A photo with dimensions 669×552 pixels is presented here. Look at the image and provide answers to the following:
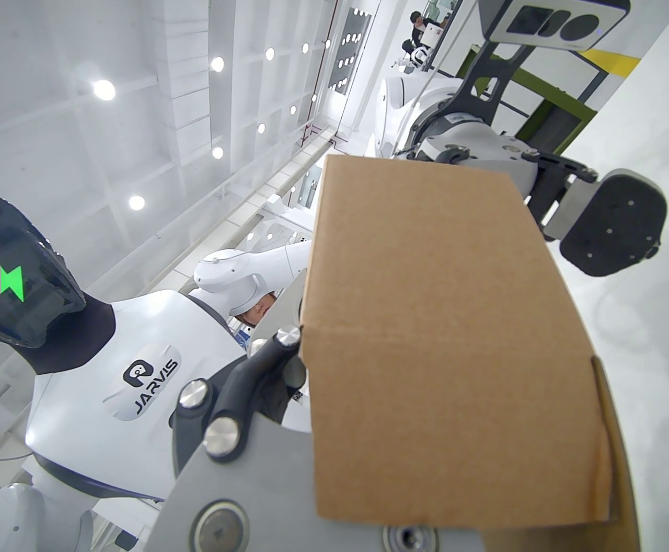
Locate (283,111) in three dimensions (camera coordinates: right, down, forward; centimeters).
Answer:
(-110.1, -381.2, 621.8)

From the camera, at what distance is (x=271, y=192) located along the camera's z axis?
6.303m

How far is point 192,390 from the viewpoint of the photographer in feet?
0.227

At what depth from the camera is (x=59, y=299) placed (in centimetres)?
34.7

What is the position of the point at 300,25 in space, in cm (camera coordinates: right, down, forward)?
(-57.6, -526.7, 527.5)

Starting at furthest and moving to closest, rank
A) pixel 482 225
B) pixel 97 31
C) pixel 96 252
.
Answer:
1. pixel 96 252
2. pixel 97 31
3. pixel 482 225

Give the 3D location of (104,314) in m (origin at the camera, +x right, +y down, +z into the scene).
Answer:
(-0.343, 0.083, 0.367)

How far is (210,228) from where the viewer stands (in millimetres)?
5616

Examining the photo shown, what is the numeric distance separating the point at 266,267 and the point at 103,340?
0.923 feet

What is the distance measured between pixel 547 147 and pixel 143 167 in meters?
5.205

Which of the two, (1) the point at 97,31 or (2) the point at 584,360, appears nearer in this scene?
(2) the point at 584,360

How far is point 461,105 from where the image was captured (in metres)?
0.190

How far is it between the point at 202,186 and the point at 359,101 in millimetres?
4482

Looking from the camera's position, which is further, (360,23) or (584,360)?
(360,23)

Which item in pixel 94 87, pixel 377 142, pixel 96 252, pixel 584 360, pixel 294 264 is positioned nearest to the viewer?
pixel 584 360

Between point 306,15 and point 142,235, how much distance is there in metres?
5.845

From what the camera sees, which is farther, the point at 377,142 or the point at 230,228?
the point at 230,228

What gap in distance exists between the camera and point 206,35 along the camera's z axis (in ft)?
12.770

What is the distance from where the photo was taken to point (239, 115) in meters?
5.107

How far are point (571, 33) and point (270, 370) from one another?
211 millimetres

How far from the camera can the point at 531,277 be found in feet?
0.228

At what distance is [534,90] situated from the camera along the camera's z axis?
1.890 ft

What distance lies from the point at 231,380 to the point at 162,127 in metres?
5.373
